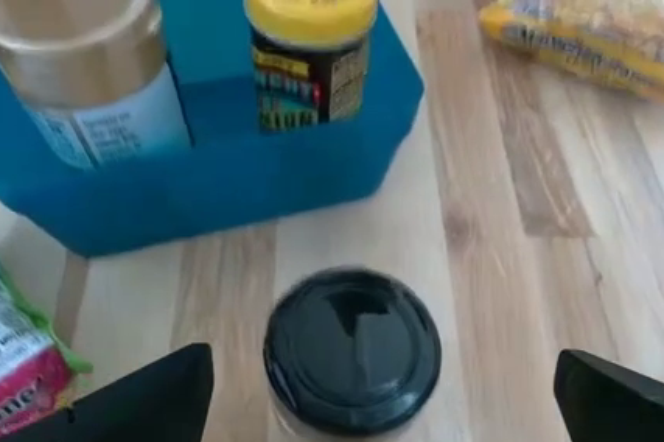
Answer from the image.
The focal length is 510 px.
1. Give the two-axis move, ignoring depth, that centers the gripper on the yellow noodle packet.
Right by 15.7 cm, then up by 8.3 cm
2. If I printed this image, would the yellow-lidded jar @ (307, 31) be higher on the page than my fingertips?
Yes
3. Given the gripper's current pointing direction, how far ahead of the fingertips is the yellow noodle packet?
22.4 cm
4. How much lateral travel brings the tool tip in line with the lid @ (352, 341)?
Left by 0.8 cm
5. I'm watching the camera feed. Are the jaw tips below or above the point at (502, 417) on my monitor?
Above
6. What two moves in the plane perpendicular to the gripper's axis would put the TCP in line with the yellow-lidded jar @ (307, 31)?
Left by 2.3 cm, then up by 7.6 cm
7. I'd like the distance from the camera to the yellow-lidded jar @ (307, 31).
17.7 cm
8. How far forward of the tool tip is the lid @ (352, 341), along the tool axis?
1.5 cm
